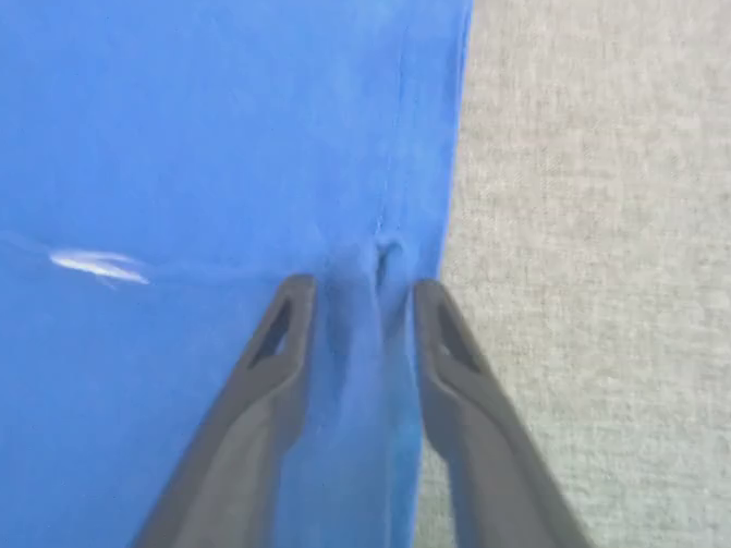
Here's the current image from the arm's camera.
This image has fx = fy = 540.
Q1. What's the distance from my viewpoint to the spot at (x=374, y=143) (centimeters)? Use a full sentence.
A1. From the viewpoint of this photo, the spot at (x=374, y=143) is 14.8 centimeters away.

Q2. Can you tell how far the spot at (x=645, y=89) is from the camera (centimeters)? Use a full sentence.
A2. Along the camera's viewing axis, the spot at (x=645, y=89) is 15.1 centimeters out.

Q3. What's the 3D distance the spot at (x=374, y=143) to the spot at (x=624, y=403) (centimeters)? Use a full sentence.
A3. The estimated distance from the spot at (x=624, y=403) to the spot at (x=374, y=143) is 9.0 centimeters.

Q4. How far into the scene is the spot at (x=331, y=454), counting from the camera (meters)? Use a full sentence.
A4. Looking through the camera, the spot at (x=331, y=454) is about 0.123 meters away.

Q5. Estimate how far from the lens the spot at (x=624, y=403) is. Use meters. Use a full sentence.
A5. The camera sees the spot at (x=624, y=403) at a depth of 0.128 meters.

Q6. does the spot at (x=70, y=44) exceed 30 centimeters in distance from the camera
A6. No

